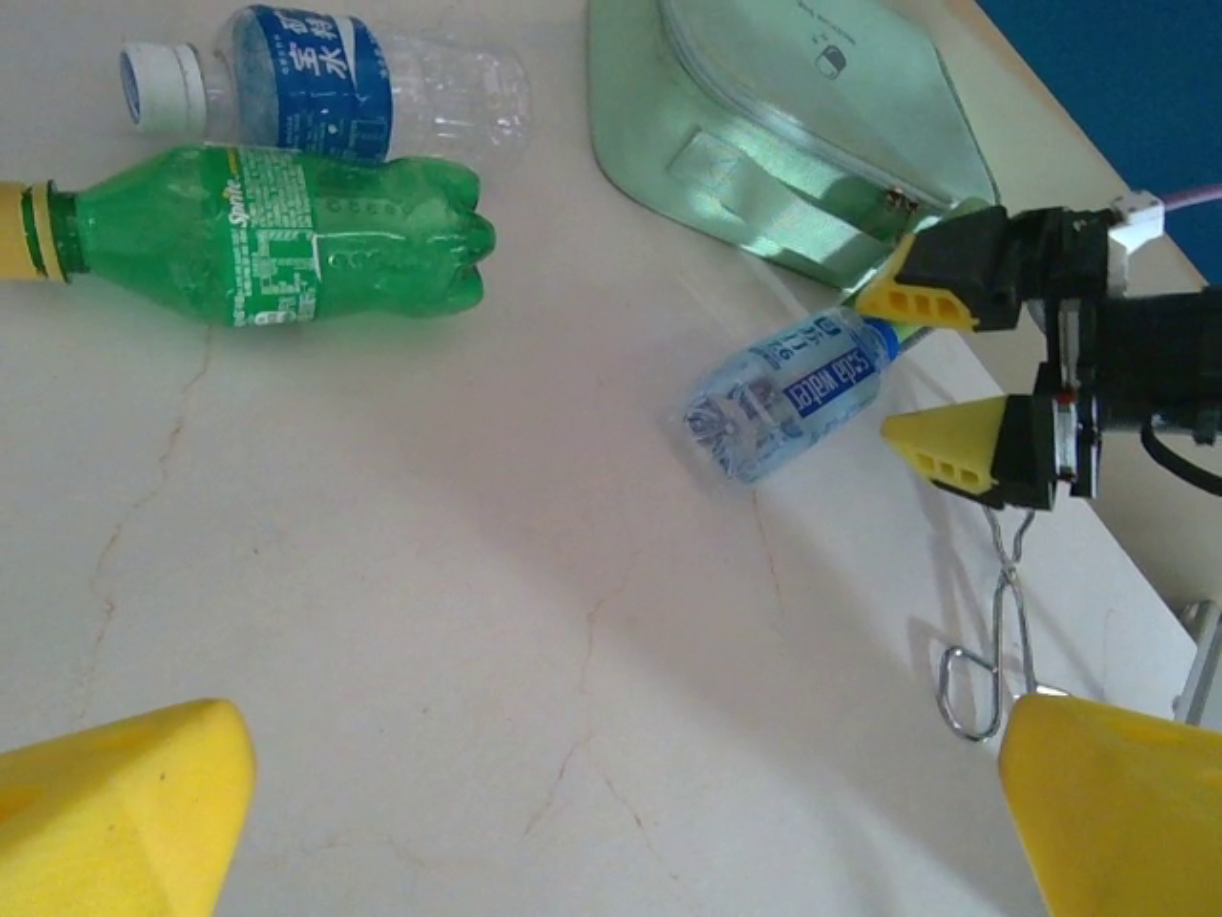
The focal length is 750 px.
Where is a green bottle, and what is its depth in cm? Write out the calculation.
Pixel: (239, 237)
Endpoints: (242, 326), (249, 148)
Span in the image = sqrt((249 - 242)^2 + (326 - 148)^2) = 178 px
Real span: about 5.9 cm
Depth = focal length * real span / span in the image = 750 * 5.9 / 178 = 24.9 cm
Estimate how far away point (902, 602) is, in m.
0.40
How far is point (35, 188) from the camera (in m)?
0.23
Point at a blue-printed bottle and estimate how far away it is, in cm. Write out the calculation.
Pixel: (795, 386)
Endpoints: (763, 341), (825, 435)
Span in the image = sqrt((825 - 763)^2 + (435 - 341)^2) = 113 px
Real span: about 5.3 cm
Depth = focal length * real span / span in the image = 750 * 5.3 / 113 = 35.2 cm
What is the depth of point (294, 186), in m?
0.25
